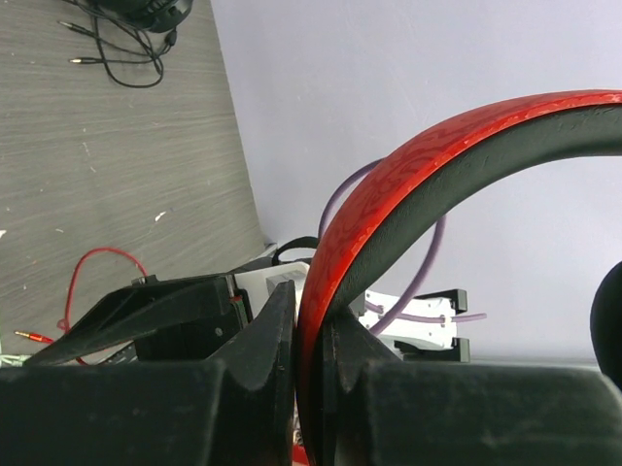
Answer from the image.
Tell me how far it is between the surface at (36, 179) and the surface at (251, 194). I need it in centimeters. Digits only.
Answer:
46.6
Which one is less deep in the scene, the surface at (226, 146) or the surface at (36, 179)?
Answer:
surface at (36, 179)
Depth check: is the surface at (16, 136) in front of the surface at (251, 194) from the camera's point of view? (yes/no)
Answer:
Yes.
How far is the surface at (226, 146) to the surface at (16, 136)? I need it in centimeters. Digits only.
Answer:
41.4
